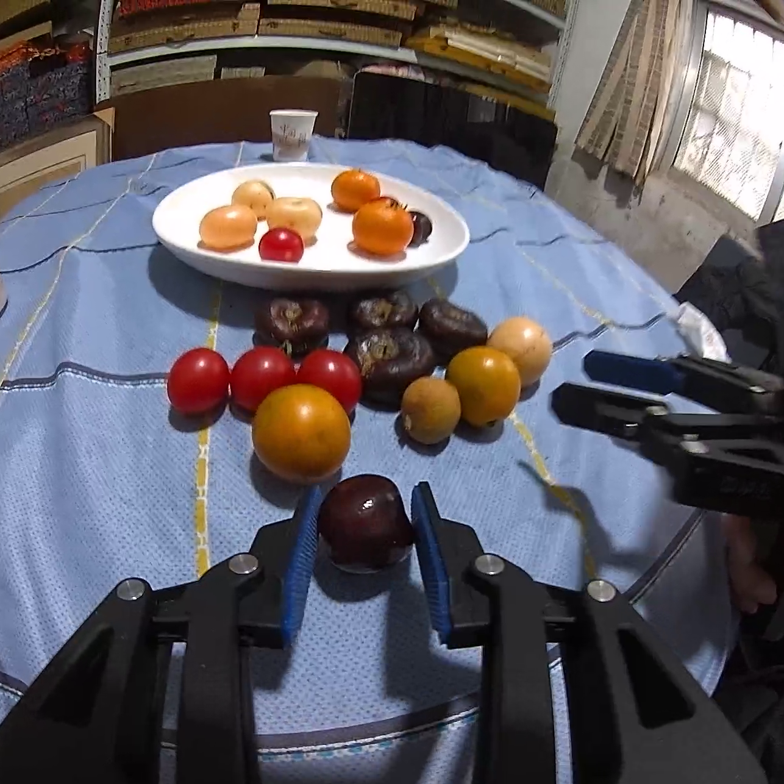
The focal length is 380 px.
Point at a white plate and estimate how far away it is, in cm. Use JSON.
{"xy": [327, 268], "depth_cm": 19.0}
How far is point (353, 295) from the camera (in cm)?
21.5
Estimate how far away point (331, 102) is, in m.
1.052
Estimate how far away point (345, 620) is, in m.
0.114
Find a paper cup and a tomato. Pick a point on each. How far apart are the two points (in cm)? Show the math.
Paper cup: at (290, 125), depth ≈ 43.3 cm
Tomato: at (263, 370), depth ≈ 15.8 cm
Gap across the image ≈ 39.8 cm
Depth gap = 43.3 - 15.8 = 27.5 cm
Total distance = √(gap across the image² + depth gap²) = √(39.8² + 27.5²) = 48.4 cm
